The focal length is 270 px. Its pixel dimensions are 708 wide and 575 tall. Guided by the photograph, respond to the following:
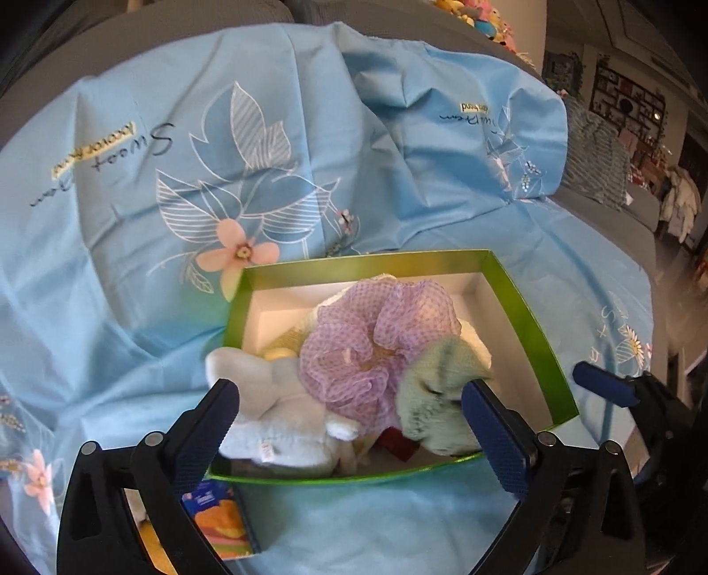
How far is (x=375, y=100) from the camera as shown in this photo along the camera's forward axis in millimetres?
305

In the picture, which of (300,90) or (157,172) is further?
(300,90)

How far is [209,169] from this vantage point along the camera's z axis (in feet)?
0.69

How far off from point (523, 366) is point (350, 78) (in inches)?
14.00

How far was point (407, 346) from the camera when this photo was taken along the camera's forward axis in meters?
0.17

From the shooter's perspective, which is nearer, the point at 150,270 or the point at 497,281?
the point at 150,270

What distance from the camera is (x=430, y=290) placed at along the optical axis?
0.604 feet

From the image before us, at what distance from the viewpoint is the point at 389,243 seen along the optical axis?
425 mm

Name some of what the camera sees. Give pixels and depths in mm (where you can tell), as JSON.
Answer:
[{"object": "purple mesh scrunchie", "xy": [376, 336]}, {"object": "blue floral sheet", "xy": [310, 133], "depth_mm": 247}, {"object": "striped cushion", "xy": [598, 151]}, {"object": "green box", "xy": [522, 305], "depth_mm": 226}, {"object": "small printed packet", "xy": [217, 518], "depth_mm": 142}, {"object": "grey-green cloth", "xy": [436, 407], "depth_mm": 130}]

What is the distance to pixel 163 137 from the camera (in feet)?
0.56

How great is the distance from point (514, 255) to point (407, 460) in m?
0.37

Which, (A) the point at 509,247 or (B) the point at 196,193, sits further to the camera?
(A) the point at 509,247

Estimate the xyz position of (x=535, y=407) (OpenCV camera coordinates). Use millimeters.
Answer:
(172, 98, 199)

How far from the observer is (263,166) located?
0.24m

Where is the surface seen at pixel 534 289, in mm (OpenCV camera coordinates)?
(271, -19, 339)

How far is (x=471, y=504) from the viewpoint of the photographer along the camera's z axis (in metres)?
0.17

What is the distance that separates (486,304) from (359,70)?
1.169 ft

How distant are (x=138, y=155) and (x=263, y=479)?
11.07 inches
